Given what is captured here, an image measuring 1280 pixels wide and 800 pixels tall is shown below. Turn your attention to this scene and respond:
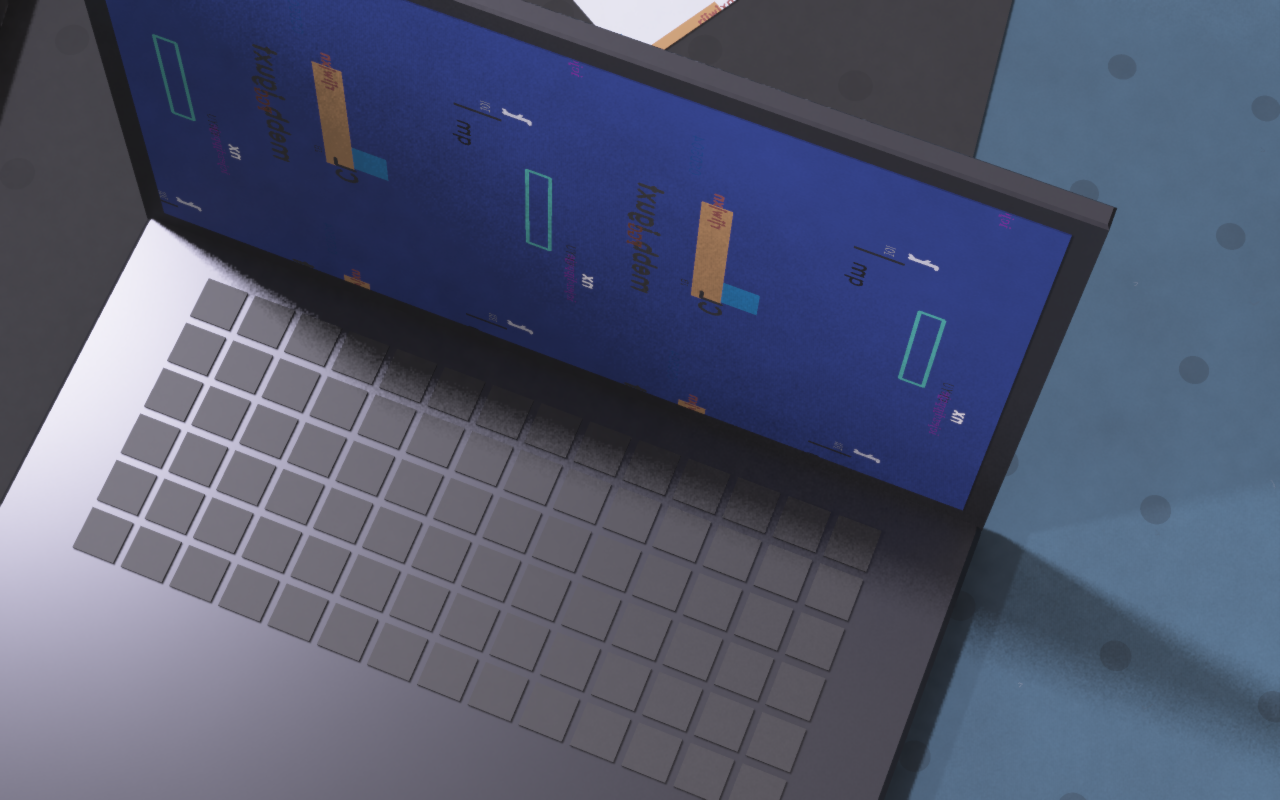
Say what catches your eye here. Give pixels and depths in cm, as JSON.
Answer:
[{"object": "laptop", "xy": [512, 421], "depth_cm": 81.3}]

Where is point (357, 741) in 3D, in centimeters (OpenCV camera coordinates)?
(-9.7, 11.7, 77.4)

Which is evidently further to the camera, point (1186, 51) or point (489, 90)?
point (1186, 51)

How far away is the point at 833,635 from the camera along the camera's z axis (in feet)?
2.572

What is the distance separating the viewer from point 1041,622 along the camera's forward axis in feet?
2.624

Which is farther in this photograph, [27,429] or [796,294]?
[27,429]

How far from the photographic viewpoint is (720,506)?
802mm

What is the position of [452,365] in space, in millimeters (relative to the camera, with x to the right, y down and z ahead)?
(-68, -13, 821)

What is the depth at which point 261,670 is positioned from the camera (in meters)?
0.783

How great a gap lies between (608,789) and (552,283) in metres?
0.173

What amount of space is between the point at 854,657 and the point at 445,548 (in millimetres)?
148

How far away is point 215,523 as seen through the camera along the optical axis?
80.1 centimetres

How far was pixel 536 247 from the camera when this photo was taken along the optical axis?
0.750m

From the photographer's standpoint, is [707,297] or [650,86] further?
[707,297]

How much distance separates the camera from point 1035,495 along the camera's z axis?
2.678 feet

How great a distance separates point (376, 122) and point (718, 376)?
14.8cm

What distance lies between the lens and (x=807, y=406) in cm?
77.1

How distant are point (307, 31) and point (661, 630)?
0.789ft
